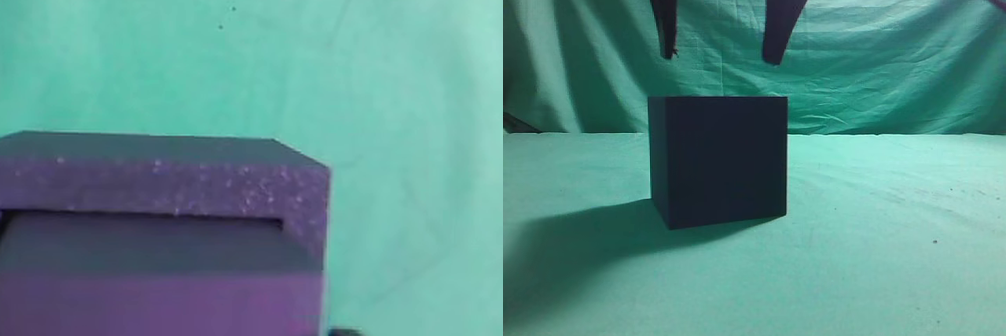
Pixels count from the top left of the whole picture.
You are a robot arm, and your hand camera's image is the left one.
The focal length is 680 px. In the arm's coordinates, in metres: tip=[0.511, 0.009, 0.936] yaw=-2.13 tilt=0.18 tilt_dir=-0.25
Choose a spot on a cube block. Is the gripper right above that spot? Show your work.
Cube block: at (150, 331)
Spot straight below the gripper: (145, 321)
Gap right in the image ≈ 0.001 m
Gap up in the image ≈ 0.006 m
Image right, in the arm's axes = (cos(yaw), sin(yaw)) = (cos(-2.13), sin(-2.13)) = (-0.531, -0.848)
Image up, in the arm's axes = (-sin(yaw), cos(yaw)) = (0.848, -0.531)
Move = gap right × image right + gap up × image up = 0.001 × (-0.531, -0.848) + 0.006 × (0.848, -0.531) = (0.005, -0.004) m
New position = tip + move = (0.511, 0.009) + (0.005, -0.004) = (0.516, 0.005) m
Length of the move = √(0.005² + (-0.004)²) = 0.006 m
Lined up (within 0.02 m)? 0.006 < 0.02, so yes
